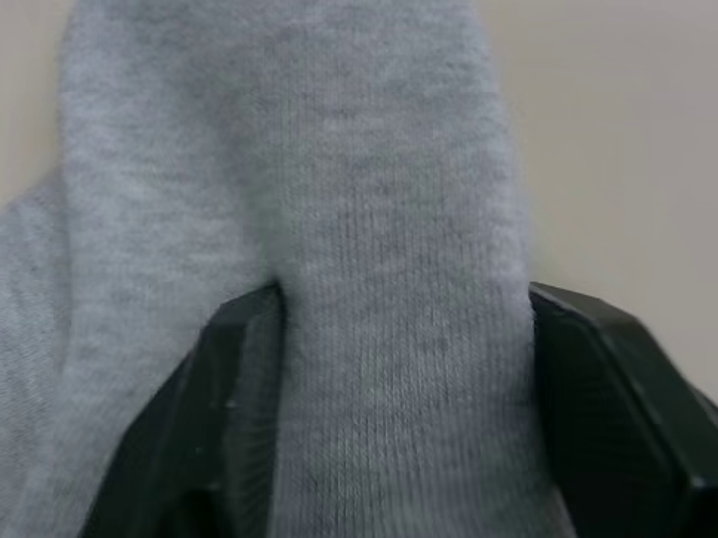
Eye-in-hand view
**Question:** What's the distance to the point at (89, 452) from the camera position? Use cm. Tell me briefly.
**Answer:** The point at (89, 452) appears at a camera distance of 8.0 cm.

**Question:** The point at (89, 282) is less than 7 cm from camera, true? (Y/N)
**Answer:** N

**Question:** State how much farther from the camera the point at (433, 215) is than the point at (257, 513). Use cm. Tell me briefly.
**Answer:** With the point at (257, 513) set to zero depth, the point at (433, 215) sits at 2.1 cm.

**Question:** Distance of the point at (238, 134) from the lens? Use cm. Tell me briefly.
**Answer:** From the lens, the point at (238, 134) is about 9.7 cm away.

